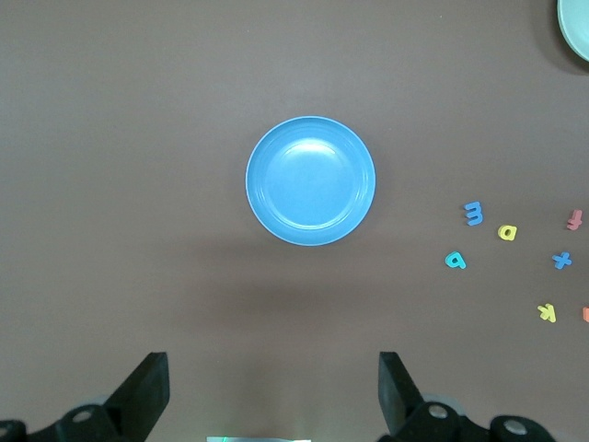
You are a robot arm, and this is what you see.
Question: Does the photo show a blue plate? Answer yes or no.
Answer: yes

